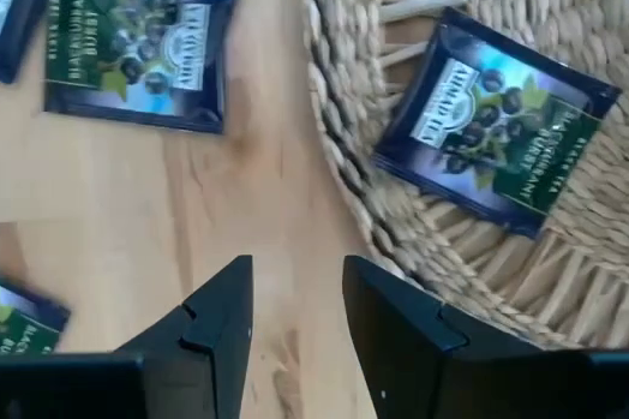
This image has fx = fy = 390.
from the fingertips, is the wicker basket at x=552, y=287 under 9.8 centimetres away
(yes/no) no
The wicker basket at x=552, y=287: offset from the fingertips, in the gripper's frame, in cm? 11.1 centimetres right, then 3.6 centimetres down, then 4.8 centimetres forward
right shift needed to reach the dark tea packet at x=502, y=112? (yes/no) yes
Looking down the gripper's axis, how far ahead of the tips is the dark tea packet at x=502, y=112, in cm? 5.6 centimetres
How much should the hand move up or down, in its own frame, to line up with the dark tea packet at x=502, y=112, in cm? 3.6 centimetres up
